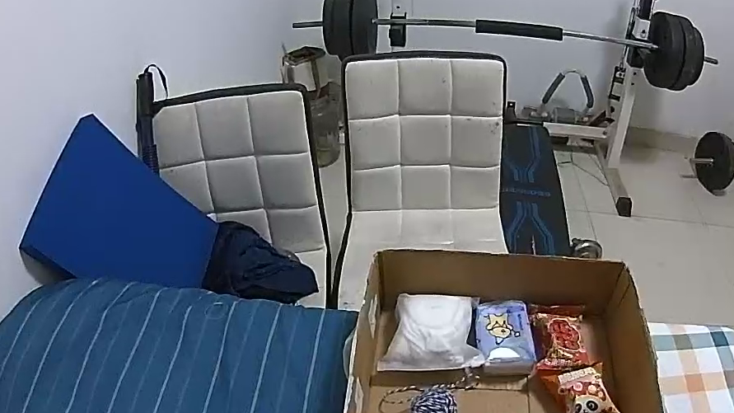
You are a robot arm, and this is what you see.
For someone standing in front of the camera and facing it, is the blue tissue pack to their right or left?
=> left
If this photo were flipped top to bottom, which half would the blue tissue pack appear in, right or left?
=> right
